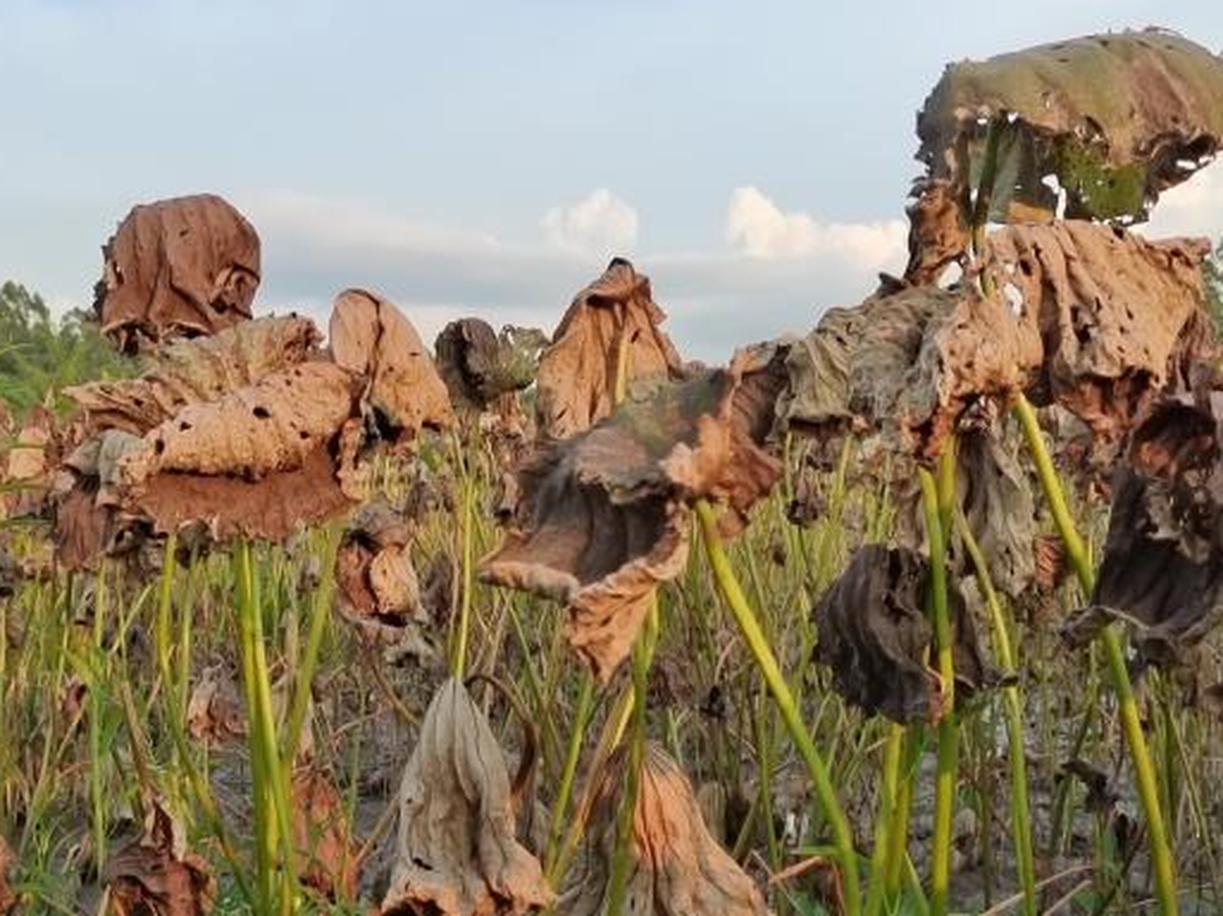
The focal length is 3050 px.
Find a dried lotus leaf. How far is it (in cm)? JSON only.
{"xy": [635, 504], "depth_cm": 242.7}
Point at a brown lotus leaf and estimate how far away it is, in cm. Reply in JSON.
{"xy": [1088, 120], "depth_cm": 277.6}
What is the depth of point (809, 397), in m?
2.784
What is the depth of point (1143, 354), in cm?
268.6
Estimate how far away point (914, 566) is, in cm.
297.1
